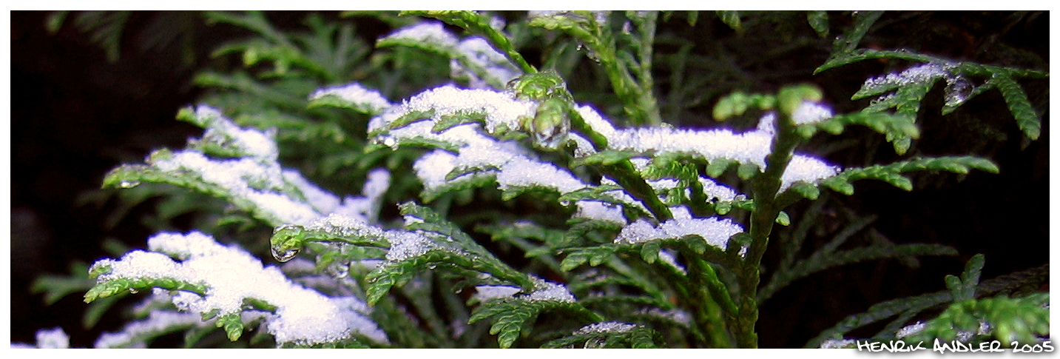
The width of the thuja branch seen at (768,205) is 0.4 cm.
The thuja branch seen at (768,205) lies at roughly 14.3 cm from the camera.
